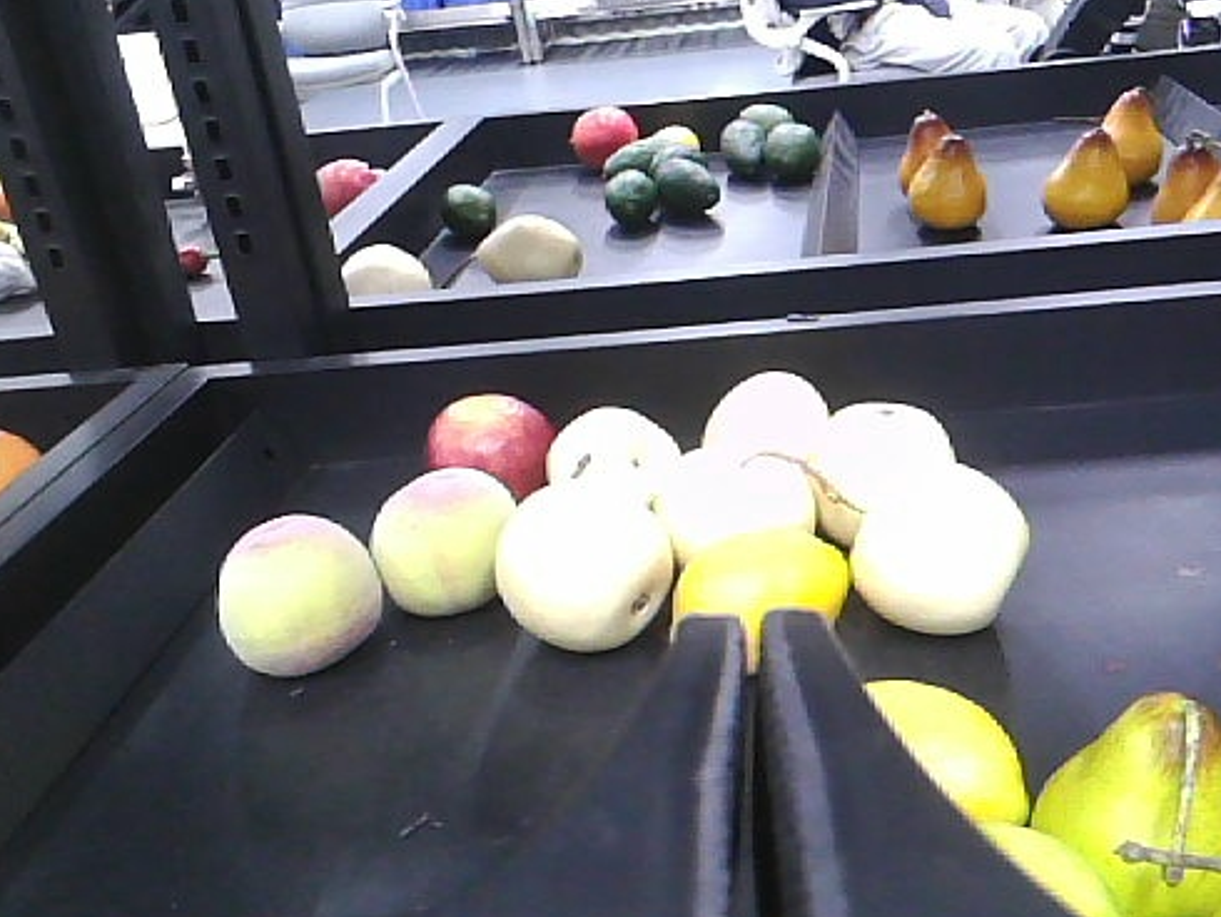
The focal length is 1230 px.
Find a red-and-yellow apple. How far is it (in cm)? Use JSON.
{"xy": [295, 584], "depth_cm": 59.2}
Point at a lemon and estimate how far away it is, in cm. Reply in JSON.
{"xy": [955, 738], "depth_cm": 44.0}
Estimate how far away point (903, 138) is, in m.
1.527
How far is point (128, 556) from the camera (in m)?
0.659
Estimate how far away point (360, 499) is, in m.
0.793
